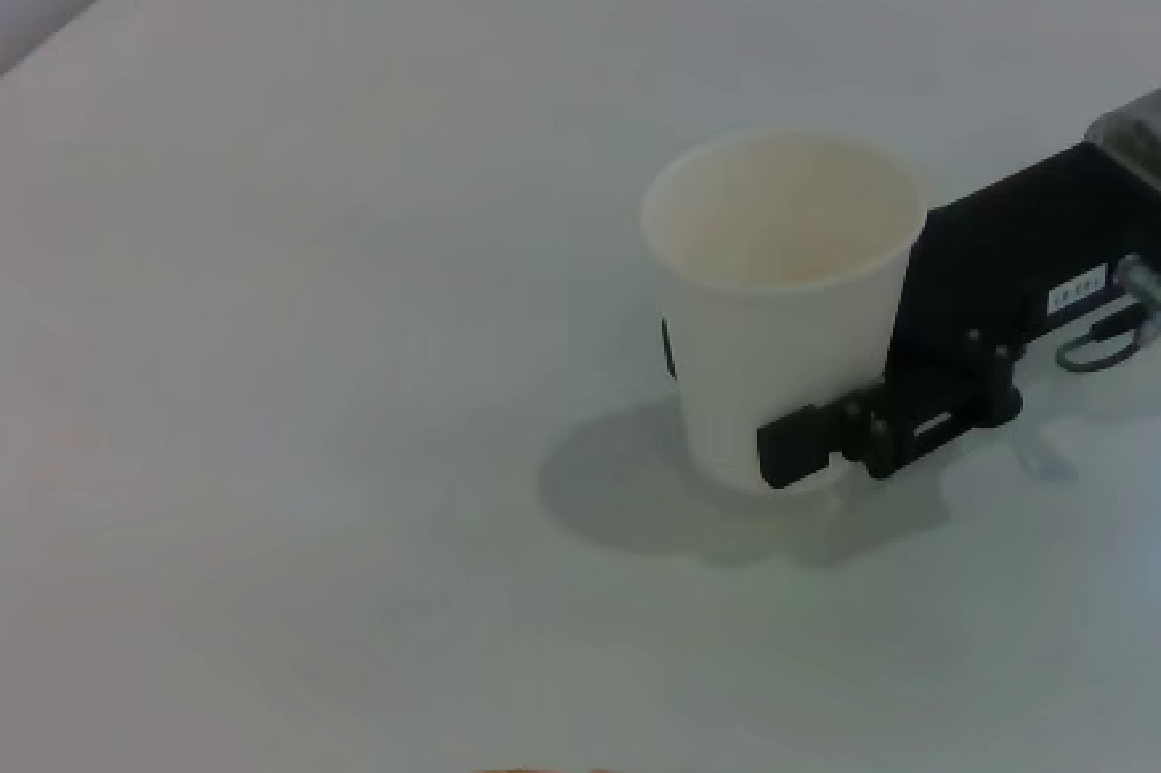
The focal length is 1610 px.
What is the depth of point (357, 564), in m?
0.460
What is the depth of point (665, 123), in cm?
67.0
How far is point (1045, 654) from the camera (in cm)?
45.7
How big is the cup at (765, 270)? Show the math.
Physical size: about 10.1 cm
Opposite edges: (709, 475), (805, 130)
Size in pixels = sqrt((805 - 709)^2 + (475 - 130)^2) = 358 px
